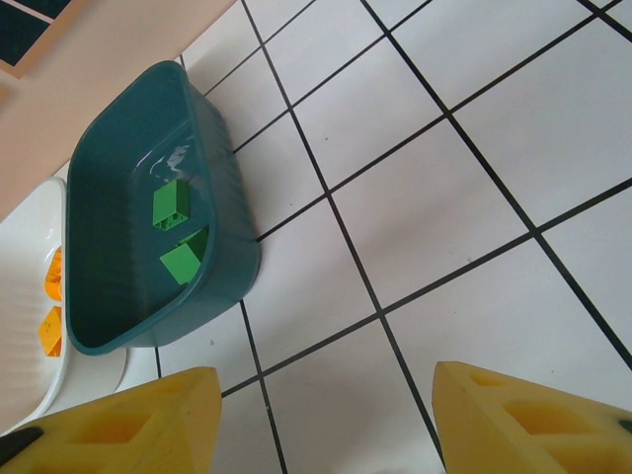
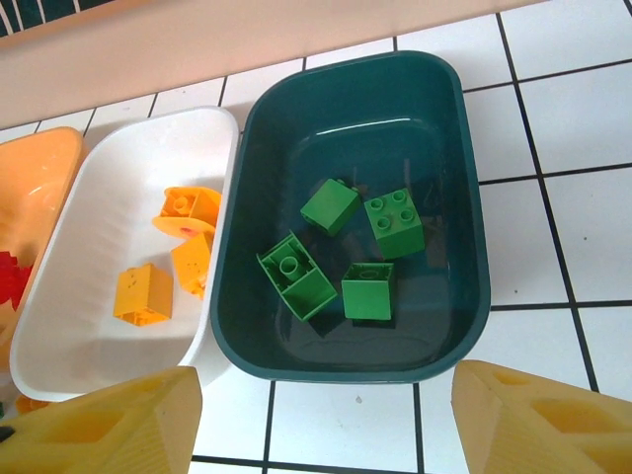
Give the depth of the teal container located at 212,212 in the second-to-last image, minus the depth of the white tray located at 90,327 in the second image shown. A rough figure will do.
-82mm
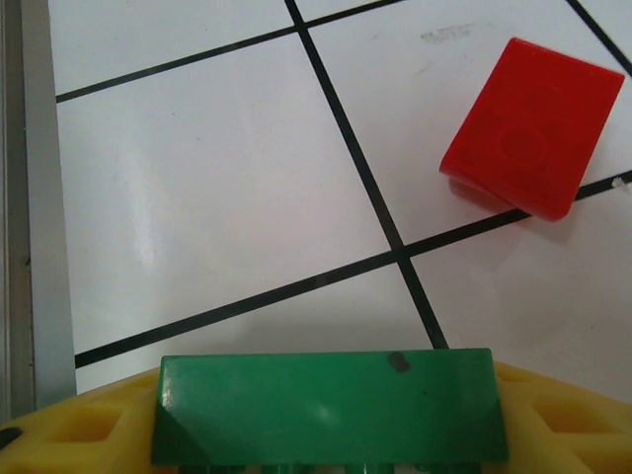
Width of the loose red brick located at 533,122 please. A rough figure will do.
32mm
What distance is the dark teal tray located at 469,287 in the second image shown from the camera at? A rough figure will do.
230mm
